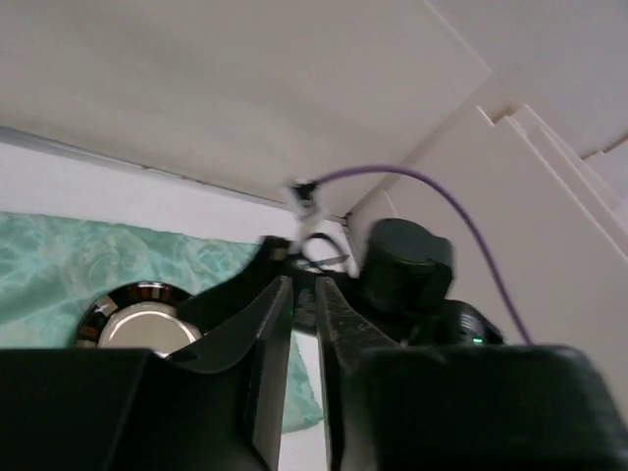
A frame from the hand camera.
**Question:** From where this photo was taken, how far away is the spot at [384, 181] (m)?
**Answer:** 1.106

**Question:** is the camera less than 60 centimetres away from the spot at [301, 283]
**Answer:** Yes.

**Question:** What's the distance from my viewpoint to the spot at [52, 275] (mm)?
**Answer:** 552

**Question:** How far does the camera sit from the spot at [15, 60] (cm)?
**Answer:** 56.0

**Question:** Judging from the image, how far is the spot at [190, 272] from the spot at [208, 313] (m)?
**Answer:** 0.383

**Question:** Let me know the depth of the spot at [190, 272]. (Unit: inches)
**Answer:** 27.5

